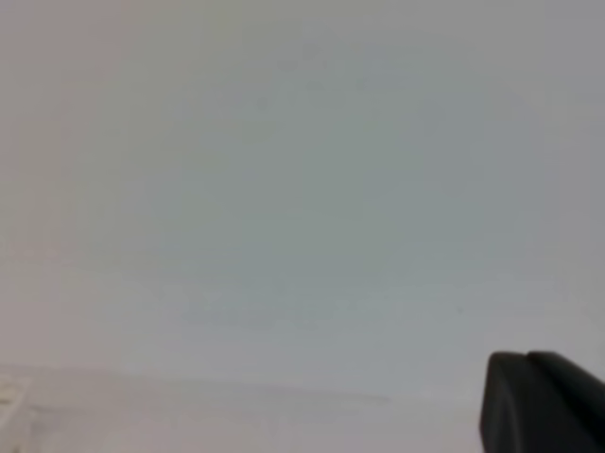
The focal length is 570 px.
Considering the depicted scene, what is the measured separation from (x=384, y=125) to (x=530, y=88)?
11.9cm

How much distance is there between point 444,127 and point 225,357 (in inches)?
11.52

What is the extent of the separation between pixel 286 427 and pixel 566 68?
1.249 feet

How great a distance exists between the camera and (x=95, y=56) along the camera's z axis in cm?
47.4

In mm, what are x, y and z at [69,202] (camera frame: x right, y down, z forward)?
(-199, -37, 516)

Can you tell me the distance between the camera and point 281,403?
0.55 meters

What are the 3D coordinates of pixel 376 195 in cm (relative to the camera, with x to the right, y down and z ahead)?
(7.4, -4.1, 50.0)

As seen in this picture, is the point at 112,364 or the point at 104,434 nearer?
the point at 104,434

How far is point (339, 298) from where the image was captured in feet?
1.75

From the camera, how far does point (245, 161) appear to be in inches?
19.50

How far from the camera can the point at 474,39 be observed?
0.46 metres

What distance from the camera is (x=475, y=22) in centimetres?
45.3

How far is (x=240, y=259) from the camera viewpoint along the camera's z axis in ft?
1.72

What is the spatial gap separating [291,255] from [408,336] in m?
0.14

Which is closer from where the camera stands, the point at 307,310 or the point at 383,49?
the point at 383,49

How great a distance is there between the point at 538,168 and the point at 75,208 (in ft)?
1.32

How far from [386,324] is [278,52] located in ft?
0.86

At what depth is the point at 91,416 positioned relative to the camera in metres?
0.50

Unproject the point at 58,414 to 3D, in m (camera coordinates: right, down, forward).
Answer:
(-0.201, 0.147, 0.498)

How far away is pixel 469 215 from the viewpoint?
1.650ft
